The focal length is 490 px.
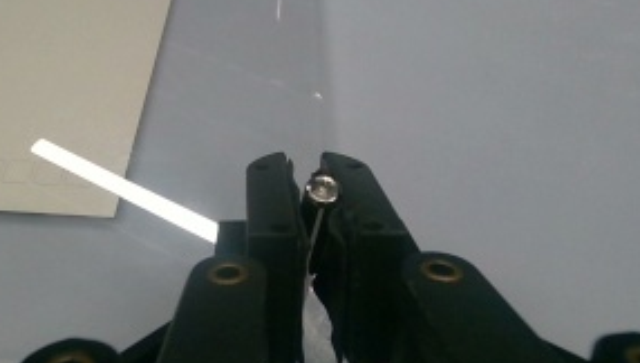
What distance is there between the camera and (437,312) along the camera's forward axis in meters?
0.065

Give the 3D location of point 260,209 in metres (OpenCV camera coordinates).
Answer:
(-0.010, 0.005, 0.084)

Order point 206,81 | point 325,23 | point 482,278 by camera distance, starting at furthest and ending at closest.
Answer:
point 325,23 > point 206,81 > point 482,278

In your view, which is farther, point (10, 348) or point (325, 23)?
point (325, 23)

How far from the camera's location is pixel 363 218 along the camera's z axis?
83mm

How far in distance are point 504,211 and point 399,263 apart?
0.340 ft

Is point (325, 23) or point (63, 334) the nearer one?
point (63, 334)

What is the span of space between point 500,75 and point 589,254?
0.263ft

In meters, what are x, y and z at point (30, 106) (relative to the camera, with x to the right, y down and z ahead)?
(-0.106, -0.027, 0.165)

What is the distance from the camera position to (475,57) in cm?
21.4

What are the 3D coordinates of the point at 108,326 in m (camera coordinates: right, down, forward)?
(-0.058, 0.040, 0.129)

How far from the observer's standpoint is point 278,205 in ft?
0.282

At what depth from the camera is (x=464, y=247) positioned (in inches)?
6.33

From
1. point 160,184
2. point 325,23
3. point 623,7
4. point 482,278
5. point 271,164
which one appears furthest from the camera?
point 623,7

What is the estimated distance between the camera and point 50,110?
0.165 metres

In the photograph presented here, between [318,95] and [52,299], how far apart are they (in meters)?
0.116

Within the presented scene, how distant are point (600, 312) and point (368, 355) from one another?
10.5 centimetres

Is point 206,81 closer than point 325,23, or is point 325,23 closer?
point 206,81

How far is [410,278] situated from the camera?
0.234 ft

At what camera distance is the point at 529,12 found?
237 millimetres

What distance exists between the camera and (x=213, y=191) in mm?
158

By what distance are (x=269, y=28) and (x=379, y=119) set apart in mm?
65

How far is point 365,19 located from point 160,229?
0.438 ft
